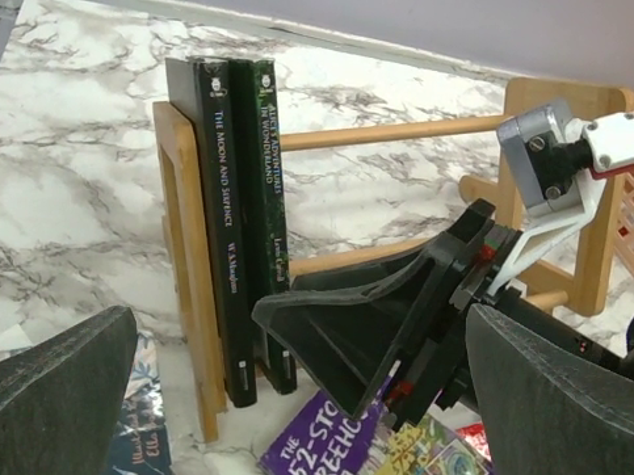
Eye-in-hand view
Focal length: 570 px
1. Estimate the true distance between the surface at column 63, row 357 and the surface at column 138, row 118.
55.1 centimetres
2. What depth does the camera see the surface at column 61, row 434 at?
10.6 centimetres
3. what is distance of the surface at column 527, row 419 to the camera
10.4 centimetres
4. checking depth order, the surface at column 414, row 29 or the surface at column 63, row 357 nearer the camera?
the surface at column 63, row 357
